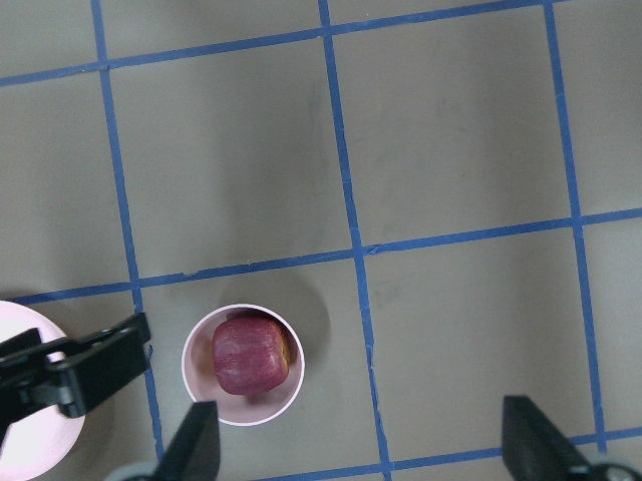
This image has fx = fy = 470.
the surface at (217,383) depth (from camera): 48.3 cm
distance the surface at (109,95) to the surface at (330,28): 24.7 cm
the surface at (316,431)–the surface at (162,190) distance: 31.1 cm
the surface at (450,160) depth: 49.7 cm
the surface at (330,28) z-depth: 49.4 cm
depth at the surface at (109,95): 49.9 cm
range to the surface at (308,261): 50.4 cm
